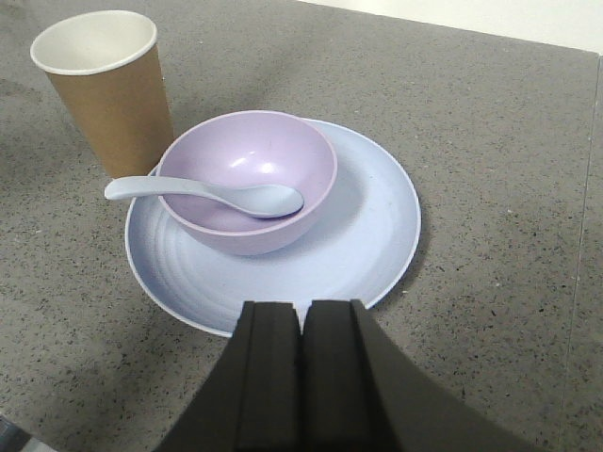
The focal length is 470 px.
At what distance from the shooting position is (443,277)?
0.345 metres

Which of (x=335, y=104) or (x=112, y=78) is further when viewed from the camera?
(x=335, y=104)

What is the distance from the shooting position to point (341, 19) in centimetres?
63.0

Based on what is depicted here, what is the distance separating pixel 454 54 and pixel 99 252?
446 millimetres

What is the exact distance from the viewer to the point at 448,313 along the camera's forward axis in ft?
1.069

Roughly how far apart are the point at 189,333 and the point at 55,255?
0.448ft

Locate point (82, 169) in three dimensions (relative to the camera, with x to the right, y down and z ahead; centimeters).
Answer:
(-20.5, -3.8, 44.0)

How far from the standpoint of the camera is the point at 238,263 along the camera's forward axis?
352mm

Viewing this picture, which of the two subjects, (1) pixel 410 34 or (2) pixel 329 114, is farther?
(1) pixel 410 34

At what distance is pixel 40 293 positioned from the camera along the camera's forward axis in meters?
0.347

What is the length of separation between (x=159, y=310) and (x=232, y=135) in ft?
0.506

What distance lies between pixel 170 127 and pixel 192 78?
16.3cm

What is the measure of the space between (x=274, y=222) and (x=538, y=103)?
31.5 centimetres

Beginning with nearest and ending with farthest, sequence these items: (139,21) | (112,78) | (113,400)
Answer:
(113,400), (112,78), (139,21)

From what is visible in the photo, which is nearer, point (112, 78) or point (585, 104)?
point (112, 78)

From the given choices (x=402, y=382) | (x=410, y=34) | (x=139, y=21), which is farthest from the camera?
(x=410, y=34)

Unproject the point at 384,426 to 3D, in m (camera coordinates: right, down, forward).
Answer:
(0.012, 0.032, 0.071)

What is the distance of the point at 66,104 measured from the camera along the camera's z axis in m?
0.349

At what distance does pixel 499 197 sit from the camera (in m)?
0.399

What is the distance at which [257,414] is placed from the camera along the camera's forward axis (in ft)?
0.251

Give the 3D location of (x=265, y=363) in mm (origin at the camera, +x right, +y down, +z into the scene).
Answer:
(-7, 29, 90)

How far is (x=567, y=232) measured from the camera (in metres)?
0.372

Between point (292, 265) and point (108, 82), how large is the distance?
7.21 inches
